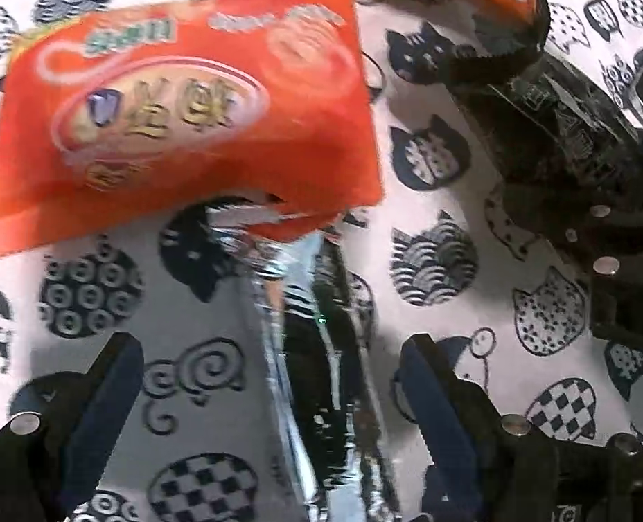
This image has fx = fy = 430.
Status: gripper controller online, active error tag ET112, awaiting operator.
[request] Which of the point at (296, 221) and the red pack at (175, 113) is at the greater distance from the camera?
[reply] My answer is the point at (296, 221).
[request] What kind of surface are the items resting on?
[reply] White cloth with black cat prints
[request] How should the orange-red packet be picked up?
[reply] Grip it gently by an edge so the soft packaging and its contents aren't crushed.
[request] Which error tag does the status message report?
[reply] The status message reports error tag ET112.
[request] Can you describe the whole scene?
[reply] A dark two-fingered gripper reaches over a white cloth printed with black cat designs. A shiny silver and dark wrapper lies between its fingers, and a bright orange-red packet is at the upper left. More dark gripper-like hardware and a dark shiny item are at the upper right.
